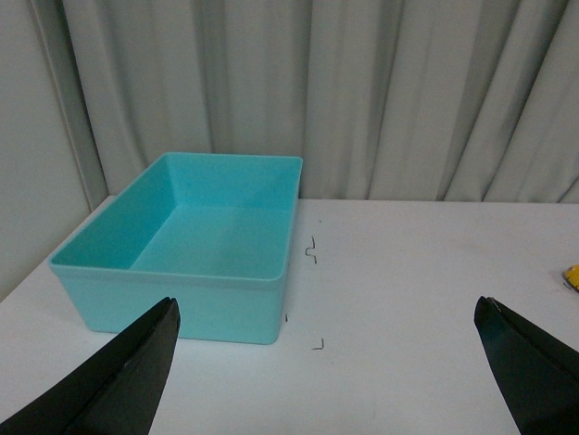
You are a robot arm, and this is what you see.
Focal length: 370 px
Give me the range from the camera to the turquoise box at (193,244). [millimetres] 568
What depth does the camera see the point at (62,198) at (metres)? 0.575
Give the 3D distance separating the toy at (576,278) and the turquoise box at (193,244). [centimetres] 54.2
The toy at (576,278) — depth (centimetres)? 49.4
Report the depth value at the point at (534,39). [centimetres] 53.4
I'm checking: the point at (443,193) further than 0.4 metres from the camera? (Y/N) Y
